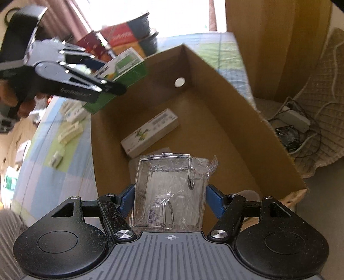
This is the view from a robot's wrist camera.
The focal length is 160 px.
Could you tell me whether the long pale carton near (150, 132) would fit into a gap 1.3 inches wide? No.
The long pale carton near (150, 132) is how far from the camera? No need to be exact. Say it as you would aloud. Thirteen inches.
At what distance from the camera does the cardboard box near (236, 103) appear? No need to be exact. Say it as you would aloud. Eight inches.
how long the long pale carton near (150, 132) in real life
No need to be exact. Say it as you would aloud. Five inches.
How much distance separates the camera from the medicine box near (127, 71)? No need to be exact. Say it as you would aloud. Eight inches.
